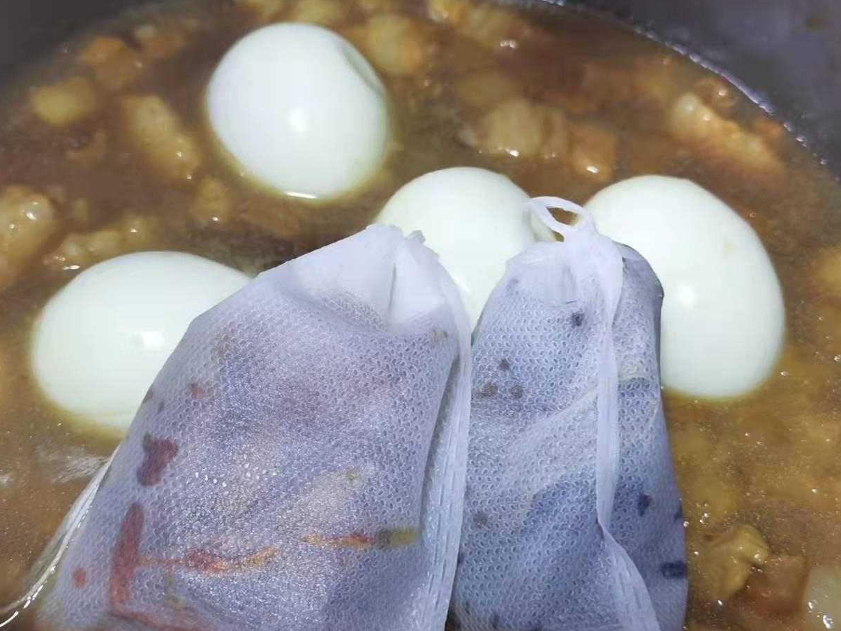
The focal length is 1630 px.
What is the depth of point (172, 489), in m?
0.296
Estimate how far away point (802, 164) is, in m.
0.404
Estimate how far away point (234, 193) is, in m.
0.377
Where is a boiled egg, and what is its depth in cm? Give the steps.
Location: (699, 282)
Endpoints: (644, 175), (756, 385)
Size in pixels = √((756 − 644)² + (385 − 175)²) = 238 px
Physical size ≈ 5.1 cm
Depth = focal length × physical size ÷ size in pixels = 1630 × 5.1 ÷ 238 = 34.9 cm
